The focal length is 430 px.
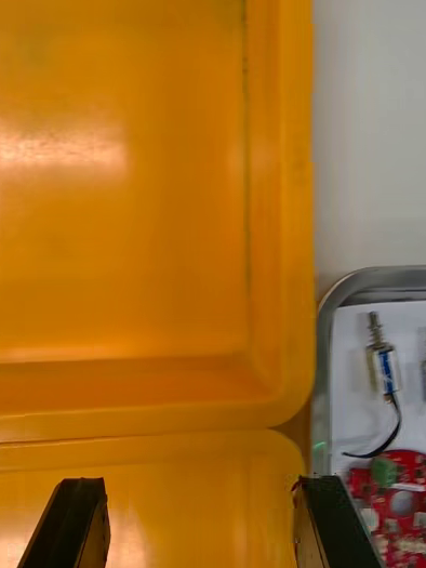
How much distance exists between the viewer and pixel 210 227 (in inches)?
10.33

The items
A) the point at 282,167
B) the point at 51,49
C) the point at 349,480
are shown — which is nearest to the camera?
the point at 282,167

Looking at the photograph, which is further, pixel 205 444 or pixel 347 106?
pixel 347 106

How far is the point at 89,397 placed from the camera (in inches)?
8.45

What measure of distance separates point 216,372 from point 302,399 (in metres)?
0.05

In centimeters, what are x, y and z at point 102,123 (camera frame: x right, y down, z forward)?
(-6.5, -9.4, 24.8)

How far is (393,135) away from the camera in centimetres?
26.9

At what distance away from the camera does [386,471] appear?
287 mm

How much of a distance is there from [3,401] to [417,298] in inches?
10.11

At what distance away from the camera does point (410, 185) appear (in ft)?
0.90

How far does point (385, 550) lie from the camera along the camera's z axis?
289 mm

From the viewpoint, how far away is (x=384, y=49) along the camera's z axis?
0.860 ft

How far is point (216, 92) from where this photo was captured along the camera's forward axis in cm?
25.3

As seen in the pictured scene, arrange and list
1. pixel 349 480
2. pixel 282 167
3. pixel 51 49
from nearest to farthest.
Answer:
pixel 282 167 < pixel 51 49 < pixel 349 480

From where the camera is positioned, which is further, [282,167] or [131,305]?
[131,305]

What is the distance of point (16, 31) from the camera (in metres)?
0.24

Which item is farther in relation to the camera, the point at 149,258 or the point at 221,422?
the point at 149,258

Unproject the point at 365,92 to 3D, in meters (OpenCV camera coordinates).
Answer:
(0.094, -0.118, 0.264)

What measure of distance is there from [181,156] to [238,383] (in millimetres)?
137

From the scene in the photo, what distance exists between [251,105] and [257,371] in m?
0.15

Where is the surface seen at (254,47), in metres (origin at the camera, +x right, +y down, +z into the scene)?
(0.024, -0.136, 0.244)

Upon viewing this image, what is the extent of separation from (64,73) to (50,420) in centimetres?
19.2

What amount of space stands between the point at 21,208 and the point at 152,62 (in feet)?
0.38
